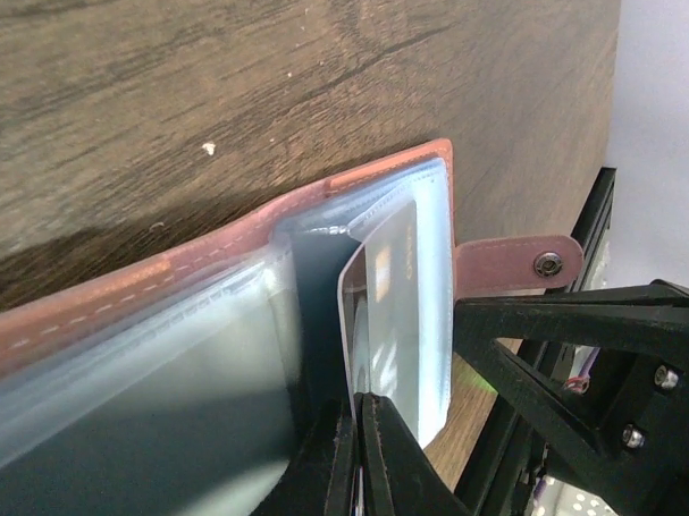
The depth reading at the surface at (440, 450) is 19 cm.
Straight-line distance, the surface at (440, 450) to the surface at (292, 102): 16 cm.
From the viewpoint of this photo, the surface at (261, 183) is 8 cm away.
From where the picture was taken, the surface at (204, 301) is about 7 cm away.
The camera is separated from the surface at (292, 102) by 9 cm.
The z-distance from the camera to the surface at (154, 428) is 7 cm.
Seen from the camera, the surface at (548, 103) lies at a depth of 23 cm.
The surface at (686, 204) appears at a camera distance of 46 cm.
